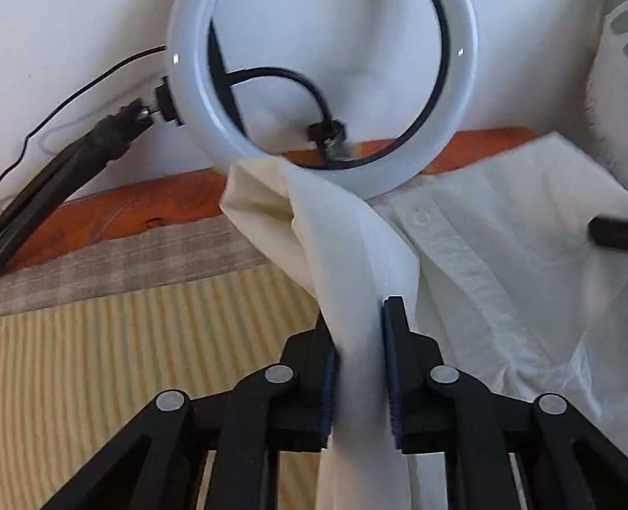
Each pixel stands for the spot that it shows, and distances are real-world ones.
[request] How far from point 282,503 is point 255,191? No need to be exact. Answer in a sentence.
[reply] It comes to 148 millimeters.
[request] Compared with point 334,264, is point 255,191 closer to the camera? (Y/N)
[reply] N
[request] the depth at point 387,318? No need to be exact. Answer in a sentence.
[reply] Its depth is about 102 millimeters.
[request] distance camera point 387,102
No need to be exact. Tell me briefly.
[reply] Around 311 millimeters.
[request] Point 71,149 is further than point 282,503 by how much? No need to be exact. Tell me briefly.
[reply] 67 millimeters behind.
[request] Along the viewing direction, how far away is point 548,402? No need to be exact. Answer in a sentence.
[reply] It's 59 millimeters away.
